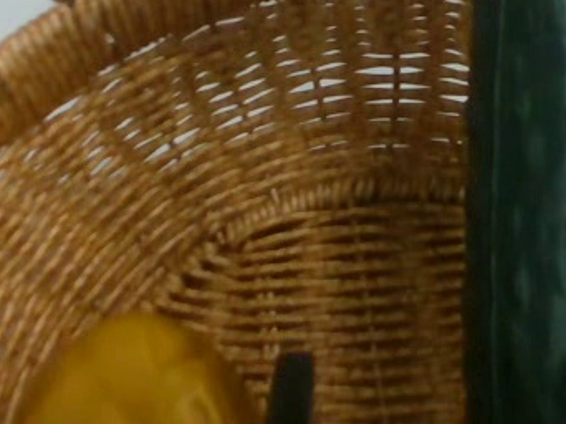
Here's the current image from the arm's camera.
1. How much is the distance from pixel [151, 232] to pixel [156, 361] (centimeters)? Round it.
~6 cm
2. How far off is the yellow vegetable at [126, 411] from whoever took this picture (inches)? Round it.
~9 in
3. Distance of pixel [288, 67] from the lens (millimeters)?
~278 mm
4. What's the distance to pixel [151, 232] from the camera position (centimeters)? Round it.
~29 cm
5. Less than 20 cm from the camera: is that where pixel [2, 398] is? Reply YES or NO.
NO
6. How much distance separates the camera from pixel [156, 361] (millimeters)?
~246 mm
